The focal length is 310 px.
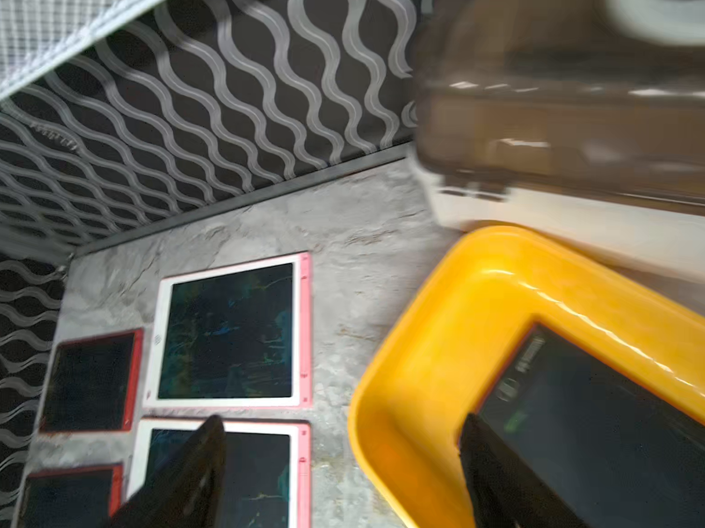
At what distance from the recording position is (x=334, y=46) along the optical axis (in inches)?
12.98

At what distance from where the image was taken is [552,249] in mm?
266

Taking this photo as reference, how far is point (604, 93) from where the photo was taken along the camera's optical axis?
0.159 metres

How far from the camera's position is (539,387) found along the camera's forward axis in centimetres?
29.9

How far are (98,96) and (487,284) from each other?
504 mm

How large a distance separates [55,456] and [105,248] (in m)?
0.341

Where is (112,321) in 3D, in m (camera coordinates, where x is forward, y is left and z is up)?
(0.533, 0.426, -0.095)

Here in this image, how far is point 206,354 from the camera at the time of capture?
444 mm

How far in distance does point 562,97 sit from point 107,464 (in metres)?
0.660

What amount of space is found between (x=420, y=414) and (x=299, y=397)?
14.8 centimetres

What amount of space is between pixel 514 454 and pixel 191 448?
8.2cm

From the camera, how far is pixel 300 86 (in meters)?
0.369

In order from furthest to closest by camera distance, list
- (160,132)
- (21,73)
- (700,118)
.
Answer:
(160,132) > (21,73) > (700,118)

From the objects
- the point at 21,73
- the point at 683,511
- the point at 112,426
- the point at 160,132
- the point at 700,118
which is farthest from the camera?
the point at 112,426

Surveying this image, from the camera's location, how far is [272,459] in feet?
1.204

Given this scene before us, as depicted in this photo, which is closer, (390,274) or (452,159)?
(452,159)

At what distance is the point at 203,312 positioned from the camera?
46.8 cm

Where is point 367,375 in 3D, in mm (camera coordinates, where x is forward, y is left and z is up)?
(291, -13, -99)

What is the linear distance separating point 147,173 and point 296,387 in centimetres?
38.8

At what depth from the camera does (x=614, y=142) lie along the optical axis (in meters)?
0.179

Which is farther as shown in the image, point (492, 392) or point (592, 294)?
point (492, 392)

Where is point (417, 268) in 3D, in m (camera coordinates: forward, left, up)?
(0.377, -0.080, -0.005)

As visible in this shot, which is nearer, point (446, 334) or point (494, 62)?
point (494, 62)
